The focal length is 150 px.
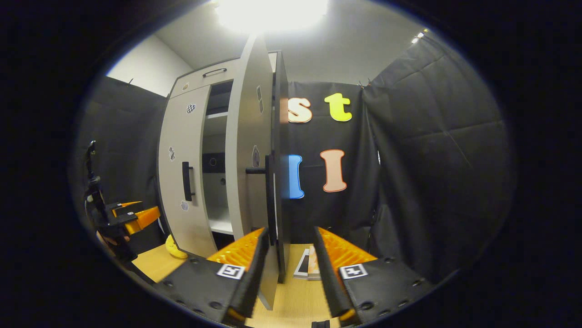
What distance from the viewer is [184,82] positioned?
0.405 meters

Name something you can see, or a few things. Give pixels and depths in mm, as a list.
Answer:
- booklet (303, 269): 513 mm

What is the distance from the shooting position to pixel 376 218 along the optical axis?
2.649 ft

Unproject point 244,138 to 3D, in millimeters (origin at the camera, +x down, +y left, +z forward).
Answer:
(-42, 60, 177)

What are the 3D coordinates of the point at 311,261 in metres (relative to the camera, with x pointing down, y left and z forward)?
(0.496, -0.092, 0.545)

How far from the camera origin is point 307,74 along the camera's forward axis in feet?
3.458

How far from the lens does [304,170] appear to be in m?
0.938

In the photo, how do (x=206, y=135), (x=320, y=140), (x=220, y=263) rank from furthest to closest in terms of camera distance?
(x=320, y=140)
(x=206, y=135)
(x=220, y=263)

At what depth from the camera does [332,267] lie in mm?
73

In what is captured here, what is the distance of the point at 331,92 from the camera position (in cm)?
100.5

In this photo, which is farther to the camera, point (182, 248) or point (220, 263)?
point (182, 248)

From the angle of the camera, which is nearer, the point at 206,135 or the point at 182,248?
the point at 182,248

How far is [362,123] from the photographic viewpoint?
0.947m

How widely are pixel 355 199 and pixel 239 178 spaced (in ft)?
3.038

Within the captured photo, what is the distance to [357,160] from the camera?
93.4 centimetres

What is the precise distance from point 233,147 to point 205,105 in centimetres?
40.2

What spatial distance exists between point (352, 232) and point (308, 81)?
138.5 centimetres

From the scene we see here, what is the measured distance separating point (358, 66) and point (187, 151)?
1618 mm
